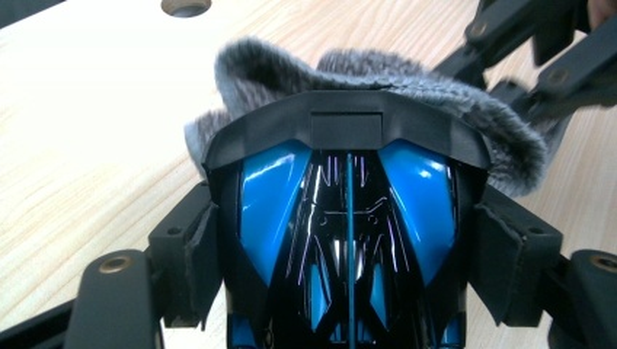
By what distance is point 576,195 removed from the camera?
0.235 meters

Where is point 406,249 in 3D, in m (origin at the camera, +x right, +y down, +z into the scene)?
(0.023, 0.017, 0.074)

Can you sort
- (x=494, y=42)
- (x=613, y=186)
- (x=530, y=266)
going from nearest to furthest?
(x=530, y=266)
(x=494, y=42)
(x=613, y=186)

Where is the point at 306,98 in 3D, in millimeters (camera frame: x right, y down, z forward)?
(-1, -18, 74)

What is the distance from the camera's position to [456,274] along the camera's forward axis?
7.6 centimetres

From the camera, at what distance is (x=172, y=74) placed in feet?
0.882

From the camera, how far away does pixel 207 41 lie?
29.4 centimetres

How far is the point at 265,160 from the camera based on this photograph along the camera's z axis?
7.7 cm

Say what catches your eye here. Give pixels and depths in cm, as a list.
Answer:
- blue toy car [349,218]: 7.4 cm

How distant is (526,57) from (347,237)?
0.347 m

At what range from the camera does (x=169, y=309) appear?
68 millimetres

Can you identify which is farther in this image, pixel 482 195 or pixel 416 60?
pixel 416 60

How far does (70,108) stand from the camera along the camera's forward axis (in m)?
0.243

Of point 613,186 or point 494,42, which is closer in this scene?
point 494,42

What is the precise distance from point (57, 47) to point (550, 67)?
1.168ft

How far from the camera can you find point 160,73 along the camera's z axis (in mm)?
269

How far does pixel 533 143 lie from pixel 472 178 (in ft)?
0.165
